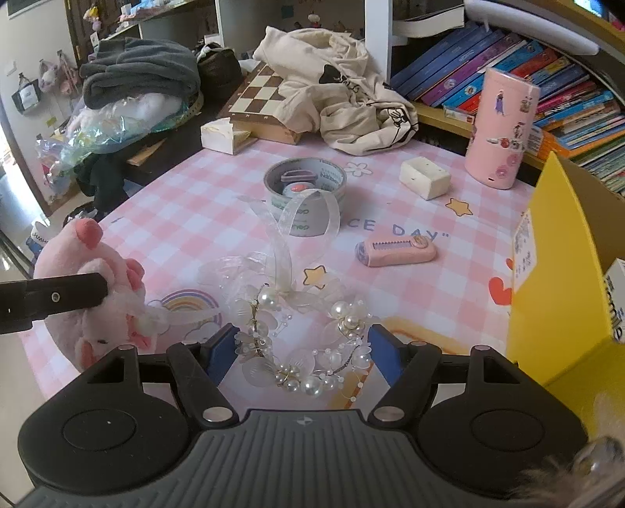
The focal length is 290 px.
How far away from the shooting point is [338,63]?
0.358 m

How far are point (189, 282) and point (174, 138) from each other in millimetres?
310

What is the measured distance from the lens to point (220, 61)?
420 millimetres

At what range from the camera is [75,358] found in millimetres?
117

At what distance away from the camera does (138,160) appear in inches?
16.16

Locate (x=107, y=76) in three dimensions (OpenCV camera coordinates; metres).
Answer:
(-0.303, -0.286, 0.312)

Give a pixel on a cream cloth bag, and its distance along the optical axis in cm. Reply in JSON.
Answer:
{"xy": [344, 98], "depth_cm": 37.4}

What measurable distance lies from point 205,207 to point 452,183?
0.317 m

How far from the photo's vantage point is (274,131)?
411mm

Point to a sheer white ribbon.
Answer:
[297, 235]

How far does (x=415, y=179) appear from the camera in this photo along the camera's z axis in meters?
0.317

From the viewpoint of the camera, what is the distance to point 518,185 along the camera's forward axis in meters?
0.346

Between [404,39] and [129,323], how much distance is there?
1.798 feet

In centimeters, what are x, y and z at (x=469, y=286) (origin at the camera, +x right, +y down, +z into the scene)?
(15.2, 2.4, 23.4)

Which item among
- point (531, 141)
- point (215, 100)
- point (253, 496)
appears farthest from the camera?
point (215, 100)

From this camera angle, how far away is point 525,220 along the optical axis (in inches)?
9.33

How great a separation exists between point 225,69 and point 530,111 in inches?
19.30

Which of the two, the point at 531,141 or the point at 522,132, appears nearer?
the point at 522,132

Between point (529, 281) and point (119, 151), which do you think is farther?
point (119, 151)
